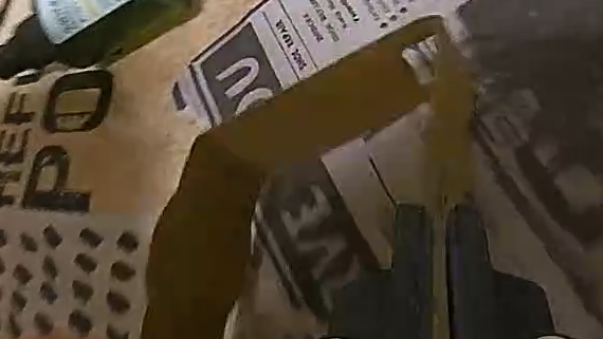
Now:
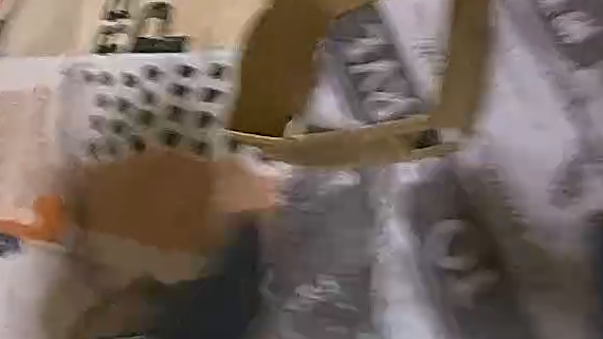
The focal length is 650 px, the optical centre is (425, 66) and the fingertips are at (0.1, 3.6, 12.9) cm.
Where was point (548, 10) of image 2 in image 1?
[545, 165]
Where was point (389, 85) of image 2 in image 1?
[350, 265]
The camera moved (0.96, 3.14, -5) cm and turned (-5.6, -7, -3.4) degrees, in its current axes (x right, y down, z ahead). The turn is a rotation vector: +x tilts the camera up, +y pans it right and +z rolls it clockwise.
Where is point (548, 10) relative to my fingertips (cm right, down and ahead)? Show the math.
Same point in image 1: (545, 165)
Lens distortion: small
Corrected for the turn = (545, 165) rotated by (5.6, 7, 3.4) degrees = (623, 112)
Parallax in y = 112 - 10 = 102 px
Pixels from centre = 112 - 66 = 46 px
Depth = (focal length * move down - pixels from centre * move ahead) / parallax = (650 * 3.14 - 46 * (-5)) / 102 = (2041 - (-230)) / 102 = 2271 / 102 = 22.3 cm
Right of the camera = (x - centre x) * depth / focal length = (548 - 425) * 22.3 / 650 = 4.2 cm
Down from the camera = (y - centre y) * depth / focal length = (10 - 66) * 22.3 / 650 = -1.9 cm
Offset = (right, down, depth) - fingertips = (4.2, -1.9, 22.3) - (0.1, 3.6, 12.9) = (4.1, -5.5, 9.4) cm
Between the fingers? no
